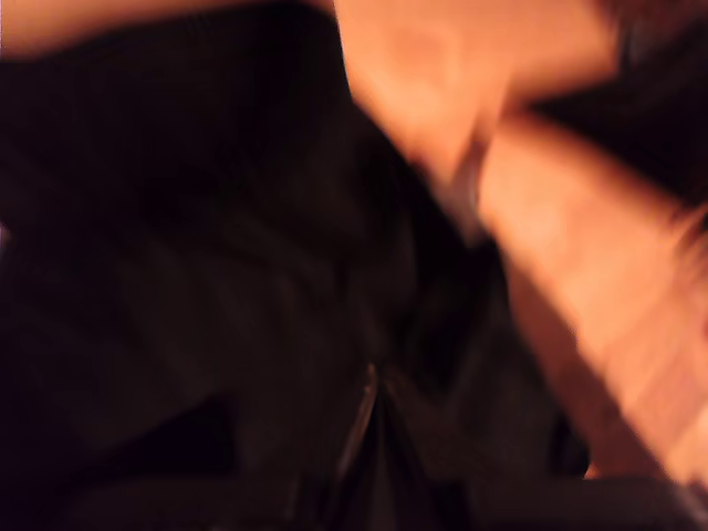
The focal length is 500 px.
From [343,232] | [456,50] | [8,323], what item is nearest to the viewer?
[8,323]

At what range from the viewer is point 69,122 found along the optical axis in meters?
0.192

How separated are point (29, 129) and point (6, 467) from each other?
118 millimetres

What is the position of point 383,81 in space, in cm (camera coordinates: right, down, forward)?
(1.0, -11.4, 29.4)

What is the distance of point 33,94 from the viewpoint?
189 millimetres

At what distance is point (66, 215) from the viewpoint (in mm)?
183

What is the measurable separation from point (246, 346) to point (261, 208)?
6.2 centimetres

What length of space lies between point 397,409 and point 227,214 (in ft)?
0.458

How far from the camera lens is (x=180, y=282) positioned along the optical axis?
0.646 feet

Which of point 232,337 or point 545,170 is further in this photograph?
point 545,170

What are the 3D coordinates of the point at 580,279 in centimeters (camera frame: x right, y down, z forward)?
(14.3, 0.2, 33.7)

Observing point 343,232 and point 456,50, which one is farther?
point 456,50

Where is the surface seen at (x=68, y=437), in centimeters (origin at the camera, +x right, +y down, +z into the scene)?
(-9.9, 5.4, 16.6)

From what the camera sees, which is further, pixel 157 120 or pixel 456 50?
pixel 456 50

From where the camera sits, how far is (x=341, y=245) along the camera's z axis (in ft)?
0.786

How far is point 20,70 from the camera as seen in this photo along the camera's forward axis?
0.624ft

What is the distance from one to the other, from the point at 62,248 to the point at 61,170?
3.0 cm

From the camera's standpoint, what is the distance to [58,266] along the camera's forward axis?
178 millimetres

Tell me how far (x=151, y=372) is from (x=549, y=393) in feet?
0.708

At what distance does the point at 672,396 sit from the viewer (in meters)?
0.354

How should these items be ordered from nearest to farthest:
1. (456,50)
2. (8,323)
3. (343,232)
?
(8,323), (343,232), (456,50)

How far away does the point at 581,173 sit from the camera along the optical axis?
0.371 metres
